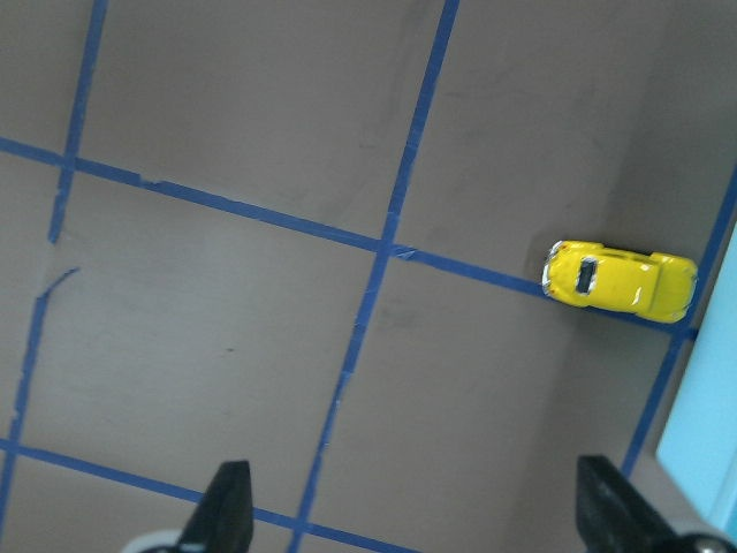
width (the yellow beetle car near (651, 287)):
4.2 centimetres
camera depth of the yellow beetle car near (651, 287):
37.1 centimetres
